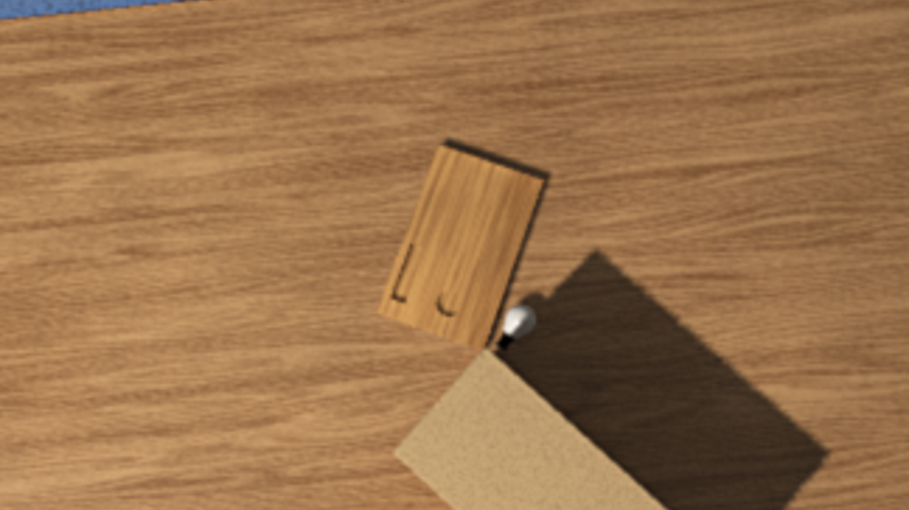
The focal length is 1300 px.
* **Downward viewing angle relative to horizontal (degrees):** 83°
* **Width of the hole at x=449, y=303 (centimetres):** 1.9 centimeters
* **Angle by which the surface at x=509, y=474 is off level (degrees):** 0°
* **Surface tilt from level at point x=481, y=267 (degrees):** 0°
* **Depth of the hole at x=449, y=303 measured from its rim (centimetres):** 0.4 centimeters
